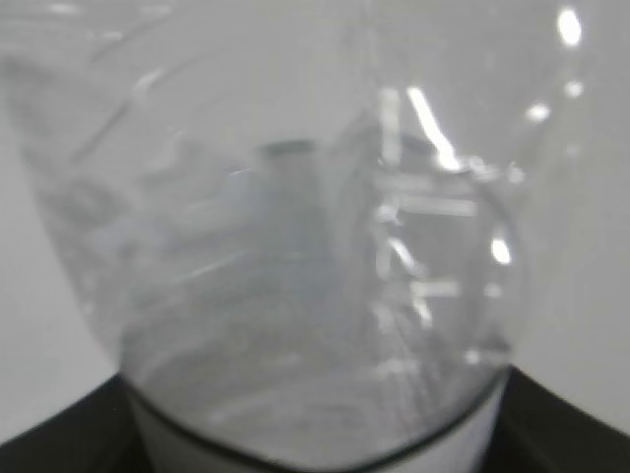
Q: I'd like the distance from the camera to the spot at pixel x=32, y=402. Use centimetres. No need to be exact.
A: About 32 cm from the camera.
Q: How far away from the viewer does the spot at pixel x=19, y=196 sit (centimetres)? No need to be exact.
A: That's 33 cm.
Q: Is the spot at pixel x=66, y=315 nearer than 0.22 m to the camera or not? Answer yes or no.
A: No
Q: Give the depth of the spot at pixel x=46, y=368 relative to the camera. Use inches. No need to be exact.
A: I'd estimate 13 in.
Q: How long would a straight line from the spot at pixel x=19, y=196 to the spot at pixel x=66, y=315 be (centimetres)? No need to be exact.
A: ~9 cm
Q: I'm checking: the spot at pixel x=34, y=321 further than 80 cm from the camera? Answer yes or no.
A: No
